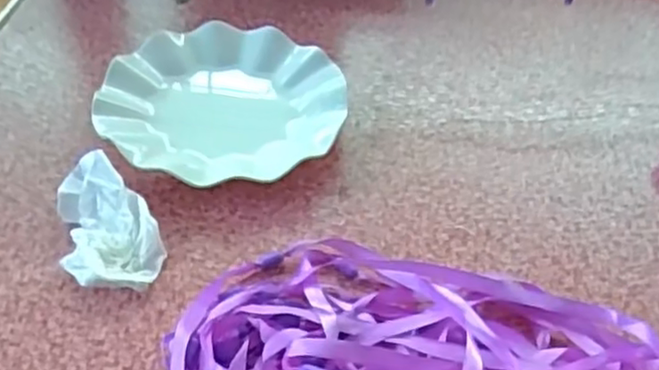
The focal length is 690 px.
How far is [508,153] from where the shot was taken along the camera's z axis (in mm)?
537

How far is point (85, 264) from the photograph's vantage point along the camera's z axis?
0.418m

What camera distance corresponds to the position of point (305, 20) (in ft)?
2.106

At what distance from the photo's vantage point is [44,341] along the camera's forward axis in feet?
1.286

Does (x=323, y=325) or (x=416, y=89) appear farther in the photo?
(x=416, y=89)

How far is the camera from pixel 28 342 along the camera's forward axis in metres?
0.391

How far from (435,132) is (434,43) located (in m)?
0.125

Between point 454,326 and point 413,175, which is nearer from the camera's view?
point 454,326

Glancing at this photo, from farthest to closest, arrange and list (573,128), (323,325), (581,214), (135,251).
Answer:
(573,128)
(581,214)
(135,251)
(323,325)

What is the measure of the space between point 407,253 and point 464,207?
0.064 meters

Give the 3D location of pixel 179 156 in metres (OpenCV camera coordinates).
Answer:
(-0.104, -0.019, 0.479)

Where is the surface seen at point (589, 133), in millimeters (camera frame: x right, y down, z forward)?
(211, -42, 561)

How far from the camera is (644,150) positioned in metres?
0.553

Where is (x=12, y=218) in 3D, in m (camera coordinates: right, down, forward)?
(-0.206, 0.022, 0.450)

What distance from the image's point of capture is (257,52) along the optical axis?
57.0cm

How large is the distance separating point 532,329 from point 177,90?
12.31 inches

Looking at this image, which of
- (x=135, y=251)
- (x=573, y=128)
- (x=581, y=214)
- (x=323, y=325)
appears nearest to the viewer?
(x=323, y=325)

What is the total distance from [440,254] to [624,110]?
0.799 ft

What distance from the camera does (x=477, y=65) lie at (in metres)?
0.615

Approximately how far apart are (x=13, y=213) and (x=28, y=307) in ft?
0.255

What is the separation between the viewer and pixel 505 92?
0.591 metres

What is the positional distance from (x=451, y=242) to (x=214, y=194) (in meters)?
0.166

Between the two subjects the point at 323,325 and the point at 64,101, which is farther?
the point at 64,101
